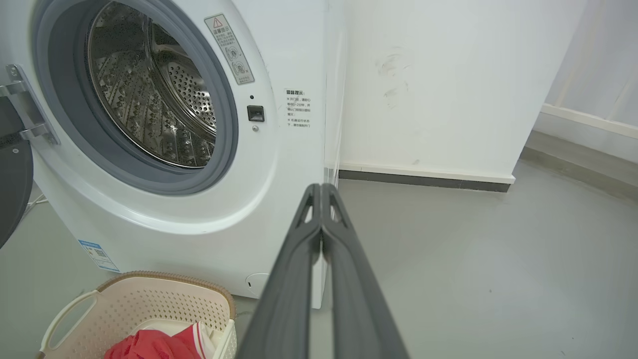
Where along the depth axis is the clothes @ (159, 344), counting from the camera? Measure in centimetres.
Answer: Approximately 41.3 centimetres.
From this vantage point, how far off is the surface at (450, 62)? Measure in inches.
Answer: Approximately 29.6 inches.
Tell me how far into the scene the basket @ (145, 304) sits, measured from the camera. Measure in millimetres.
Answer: Approximately 536 millimetres.
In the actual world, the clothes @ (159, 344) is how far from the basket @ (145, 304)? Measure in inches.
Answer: Approximately 6.5 inches.
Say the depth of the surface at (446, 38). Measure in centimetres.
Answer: Approximately 72.1 centimetres.
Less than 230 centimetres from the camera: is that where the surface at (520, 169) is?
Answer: Yep.
